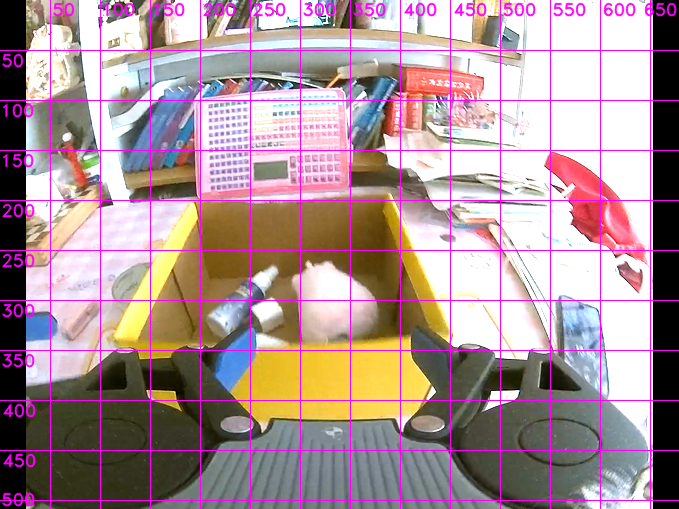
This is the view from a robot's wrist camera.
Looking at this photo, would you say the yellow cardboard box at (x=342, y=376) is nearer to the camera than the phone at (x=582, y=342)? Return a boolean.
True
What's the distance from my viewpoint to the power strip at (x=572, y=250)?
It's roughly 42.6 centimeters from the lens.
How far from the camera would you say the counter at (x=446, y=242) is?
Close to 51.0 centimeters.
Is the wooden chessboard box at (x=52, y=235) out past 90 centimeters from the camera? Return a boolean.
False
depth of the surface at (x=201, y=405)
6.1 centimeters from the camera.
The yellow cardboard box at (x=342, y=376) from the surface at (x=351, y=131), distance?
Looks like 60.4 centimeters.
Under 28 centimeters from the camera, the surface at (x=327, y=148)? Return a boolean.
False
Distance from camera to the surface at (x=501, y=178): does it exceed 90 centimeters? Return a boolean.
False
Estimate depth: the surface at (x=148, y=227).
Estimated at 54.1 centimeters.
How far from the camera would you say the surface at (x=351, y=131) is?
Somewhere near 69.8 centimeters.
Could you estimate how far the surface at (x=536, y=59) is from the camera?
The camera is 53.4 centimeters from the surface at (x=536, y=59).
